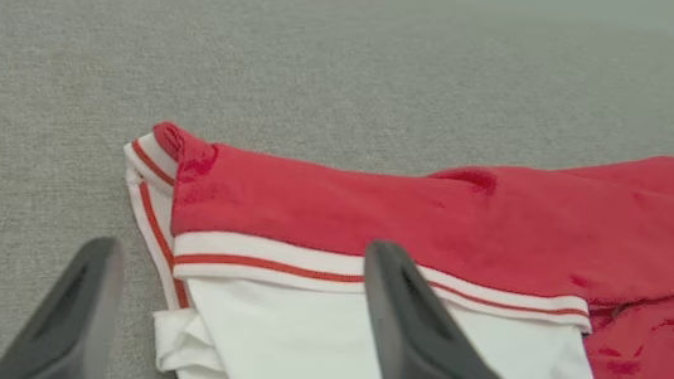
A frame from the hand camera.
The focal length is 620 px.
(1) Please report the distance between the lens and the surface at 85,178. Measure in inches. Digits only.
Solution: 9.9
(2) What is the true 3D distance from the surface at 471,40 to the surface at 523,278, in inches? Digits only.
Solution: 10.7
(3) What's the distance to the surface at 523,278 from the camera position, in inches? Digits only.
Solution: 10.6
